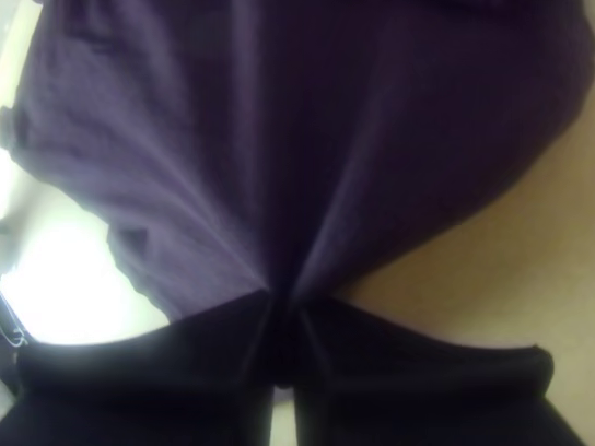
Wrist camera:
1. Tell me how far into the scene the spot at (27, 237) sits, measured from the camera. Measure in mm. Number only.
362
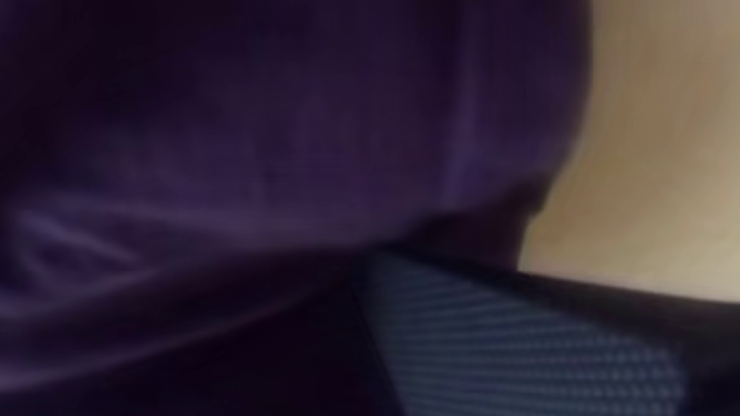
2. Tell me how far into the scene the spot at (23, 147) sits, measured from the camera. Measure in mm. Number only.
84
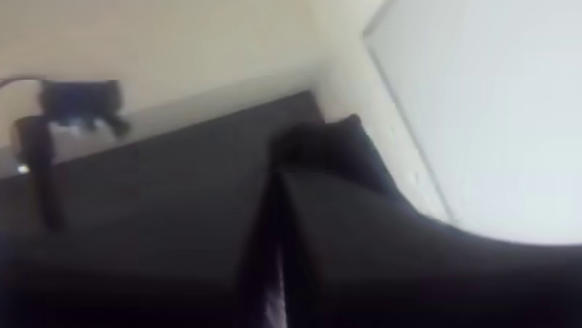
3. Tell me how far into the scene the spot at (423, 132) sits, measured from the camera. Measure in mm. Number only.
1499
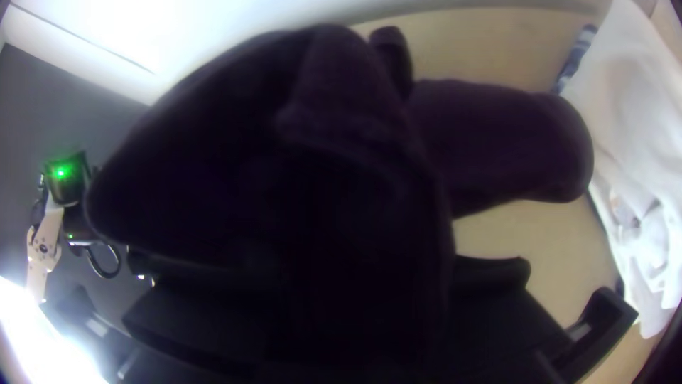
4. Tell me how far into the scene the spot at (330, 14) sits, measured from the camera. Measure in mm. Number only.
520
